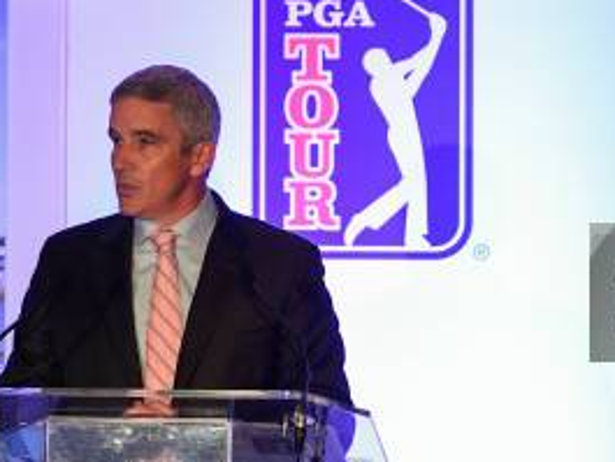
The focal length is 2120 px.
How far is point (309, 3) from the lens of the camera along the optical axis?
5.00m

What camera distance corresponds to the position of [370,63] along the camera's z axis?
4.99 meters

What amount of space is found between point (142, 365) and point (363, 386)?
142cm

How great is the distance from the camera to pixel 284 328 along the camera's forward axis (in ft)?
11.0

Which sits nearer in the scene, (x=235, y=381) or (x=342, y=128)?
(x=235, y=381)

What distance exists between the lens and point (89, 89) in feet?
16.7

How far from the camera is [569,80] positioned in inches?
195

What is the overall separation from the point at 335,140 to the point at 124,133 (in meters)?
1.27

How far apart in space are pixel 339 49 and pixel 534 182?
1.82ft

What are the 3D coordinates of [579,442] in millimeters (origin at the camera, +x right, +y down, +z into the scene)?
(636, 496, 4971)

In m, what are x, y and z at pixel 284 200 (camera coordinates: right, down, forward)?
(-0.05, -0.07, 5.02)

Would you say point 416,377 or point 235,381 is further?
point 416,377

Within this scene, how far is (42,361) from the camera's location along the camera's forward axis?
3735 millimetres

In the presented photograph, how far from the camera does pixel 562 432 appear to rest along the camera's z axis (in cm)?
497

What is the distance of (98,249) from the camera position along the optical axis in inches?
149

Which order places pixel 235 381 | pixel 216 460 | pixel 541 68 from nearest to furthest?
pixel 216 460, pixel 235 381, pixel 541 68

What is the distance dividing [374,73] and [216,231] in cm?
131

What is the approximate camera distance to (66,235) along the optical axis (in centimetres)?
384

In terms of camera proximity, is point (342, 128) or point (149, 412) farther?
point (342, 128)

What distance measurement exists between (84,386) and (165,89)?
549 millimetres

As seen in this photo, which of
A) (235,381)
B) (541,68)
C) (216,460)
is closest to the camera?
(216,460)

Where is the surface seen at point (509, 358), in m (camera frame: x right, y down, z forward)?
(0.47, 0.30, 4.99)

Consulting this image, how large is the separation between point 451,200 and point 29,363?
1.52m
